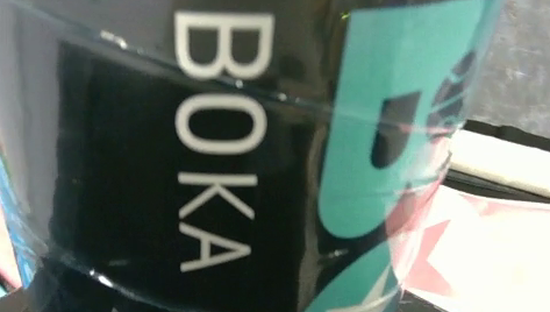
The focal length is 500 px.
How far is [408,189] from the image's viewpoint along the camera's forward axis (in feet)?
0.217

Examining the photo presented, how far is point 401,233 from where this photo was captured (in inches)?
2.80

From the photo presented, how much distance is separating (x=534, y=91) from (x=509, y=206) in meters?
0.099

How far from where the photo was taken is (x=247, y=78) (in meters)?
0.051

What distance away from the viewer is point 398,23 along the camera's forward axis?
53 mm

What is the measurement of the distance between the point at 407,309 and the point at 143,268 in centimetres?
5.8

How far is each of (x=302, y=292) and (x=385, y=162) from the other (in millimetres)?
20

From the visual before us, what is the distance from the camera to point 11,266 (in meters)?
0.341

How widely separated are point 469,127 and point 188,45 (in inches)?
13.12

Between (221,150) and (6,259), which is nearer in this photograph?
(221,150)

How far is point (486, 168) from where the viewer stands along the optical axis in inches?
12.62

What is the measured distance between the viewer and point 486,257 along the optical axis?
0.295 metres

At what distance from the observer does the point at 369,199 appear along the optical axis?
6.2 centimetres

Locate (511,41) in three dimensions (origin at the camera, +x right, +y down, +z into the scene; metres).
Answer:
(0.165, -0.080, 0.382)

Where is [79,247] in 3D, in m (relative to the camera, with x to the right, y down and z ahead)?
(-0.025, 0.012, 0.062)

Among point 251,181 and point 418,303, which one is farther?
point 418,303

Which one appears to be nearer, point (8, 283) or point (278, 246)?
point (278, 246)

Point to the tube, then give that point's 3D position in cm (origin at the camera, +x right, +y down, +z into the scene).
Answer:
(219, 148), at (-0.6, -0.1, 5.3)
